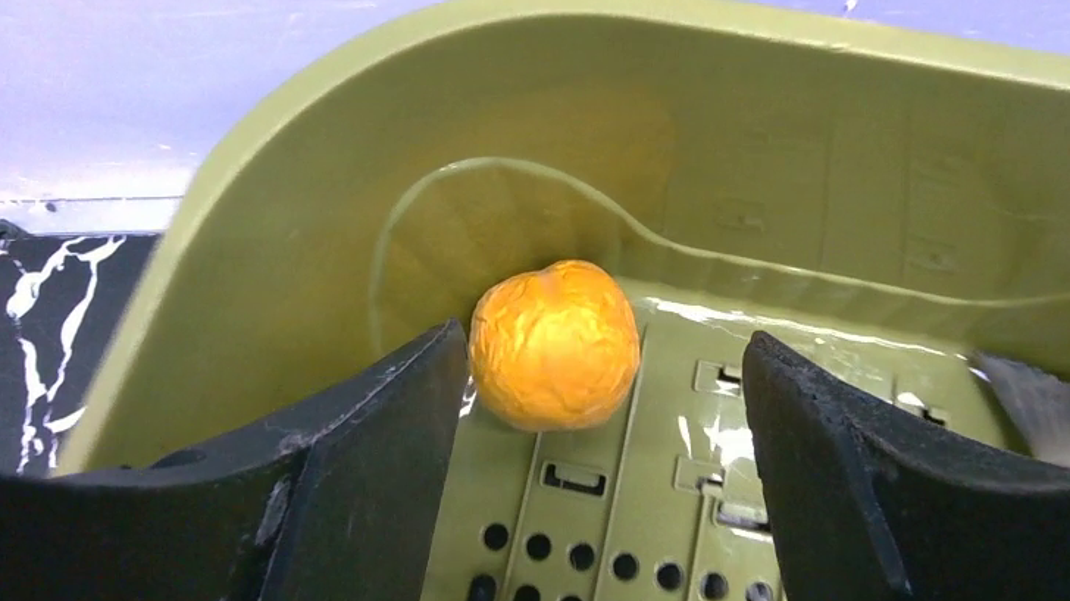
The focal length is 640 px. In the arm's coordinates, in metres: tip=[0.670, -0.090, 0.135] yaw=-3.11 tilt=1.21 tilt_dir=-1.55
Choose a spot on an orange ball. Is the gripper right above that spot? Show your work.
Orange ball: at (556, 344)
Going straight down, the gripper lands at: (603, 377)
Gap right in the picture ≈ -0.014 m
Gap up in the picture ≈ 0.008 m
Picture right, in the arm's axes = (cos(yaw), sin(yaw)) = (cos(-3.11), sin(-3.11)) = (-1.000, -0.032)
Picture up, in the arm's axes = (-sin(yaw), cos(yaw)) = (0.032, -1.000)
Move = gap right · picture right + gap up · picture up = -0.014 · (-1.000, -0.032) + 0.008 · (0.032, -1.000) = (0.014, -0.008) m
New position = tip + move = (0.670, -0.090) + (0.014, -0.008) = (0.684, -0.098) m
Length of the move = √(0.014² + (-0.008)²) = 0.016 m
Lined up (within 0.02 m)? 0.016 < 0.02, so yes
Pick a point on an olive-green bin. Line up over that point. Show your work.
Olive-green bin: at (820, 130)
Going straight down, the gripper lands at: (603, 377)
Gap right in the picture ≈ 0.049 m
Gap up in the picture ≈ 0.043 m
Picture right, in the arm's axes = (cos(yaw), sin(yaw)) = (cos(-3.11), sin(-3.11)) = (-1.000, -0.032)
Picture up, in the arm's axes = (-sin(yaw), cos(yaw)) = (0.032, -1.000)
Move = gap right · picture right + gap up · picture up = 0.049 · (-1.000, -0.032) + 0.043 · (0.032, -1.000) = (-0.048, -0.045) m
New position = tip + move = (0.670, -0.090) + (-0.048, -0.045) = (0.622, -0.135) m
Length of the move = √((-0.048)² + (-0.045)²) = 0.066 m
Lined up to begin with (within 0.02 m)? 0.066 ≥ 0.02, so no
